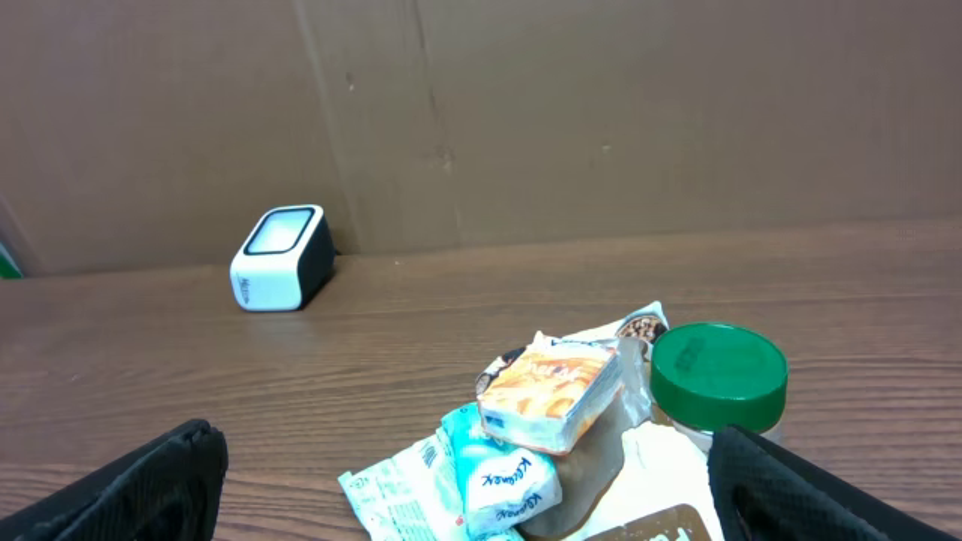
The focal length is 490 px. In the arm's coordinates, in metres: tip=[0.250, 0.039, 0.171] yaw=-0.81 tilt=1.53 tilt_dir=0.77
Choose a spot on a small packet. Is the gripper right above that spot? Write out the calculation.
Small packet: at (508, 487)
Going straight down, the gripper lands: below the image
Error right in the image ≈ -0.004 m
Error up in the image ≈ 0.091 m
Image right, in the arm's axes = (cos(yaw), sin(yaw)) = (cos(-0.81), sin(-0.81)) = (0.689, -0.724)
Image up, in the arm's axes = (-sin(yaw), cos(yaw)) = (0.724, 0.689)
Move = error right × image right + error up × image up = -0.004 × (0.689, -0.724) + 0.091 × (0.724, 0.689) = (0.063, 0.066) m
New position = tip + move = (0.250, 0.039) + (0.063, 0.066) = (0.313, 0.105) m
Distance to move = √(0.063² + 0.066²) = 0.091 m
Lined up (within 0.02 m)? 0.091 ≥ 0.02, so no
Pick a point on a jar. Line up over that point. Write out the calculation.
Jar: at (719, 365)
Going straight down, the gripper lands: below the image
Error right in the image ≈ 0.109 m
Error up in the image ≈ 0.131 m
Image right, in the arm's axes = (cos(yaw), sin(yaw)) = (cos(-0.81), sin(-0.81)) = (0.689, -0.724)
Image up, in the arm's axes = (-sin(yaw), cos(yaw)) = (0.724, 0.689)
Move = error right × image right + error up × image up = 0.109 × (0.689, -0.724) + 0.131 × (0.724, 0.689) = (0.170, 0.011) m
New position = tip + move = (0.250, 0.039) + (0.170, 0.011) = (0.420, 0.050) m
Distance to move = √(0.170² + 0.011²) = 0.170 m
Lined up before moving (within 0.02 m)? 0.170 ≥ 0.02, so no
